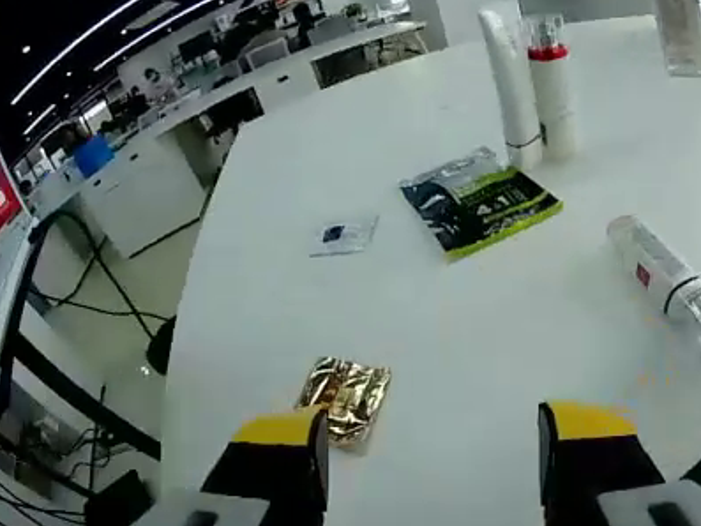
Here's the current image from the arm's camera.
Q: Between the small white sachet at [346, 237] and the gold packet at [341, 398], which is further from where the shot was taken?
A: The small white sachet
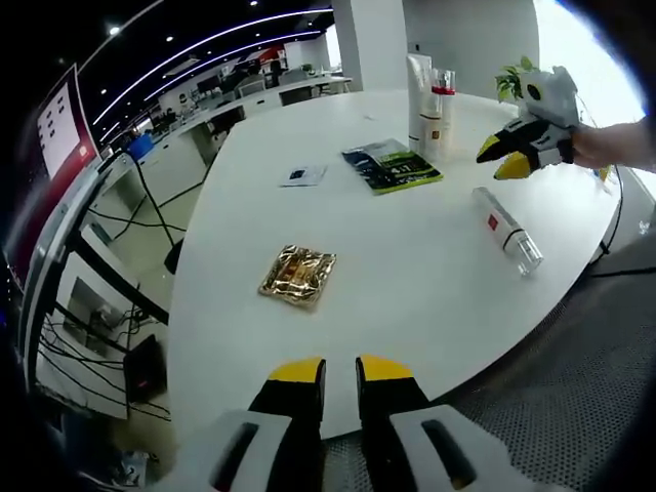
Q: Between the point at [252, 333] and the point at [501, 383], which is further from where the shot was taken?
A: The point at [252, 333]
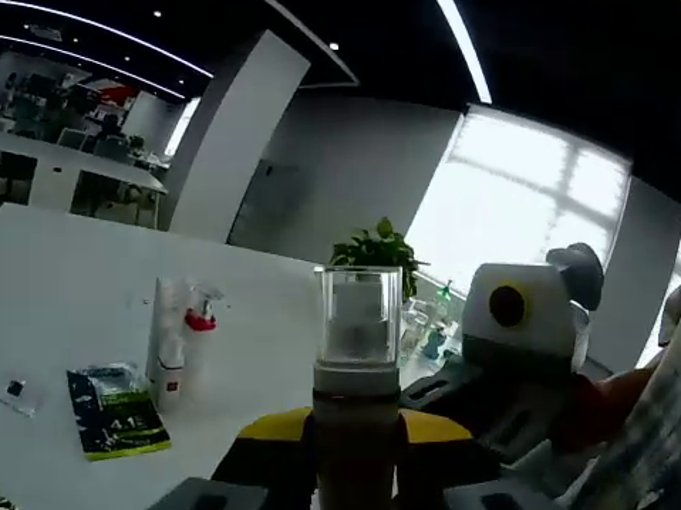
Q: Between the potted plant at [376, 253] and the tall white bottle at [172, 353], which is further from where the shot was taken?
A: The potted plant
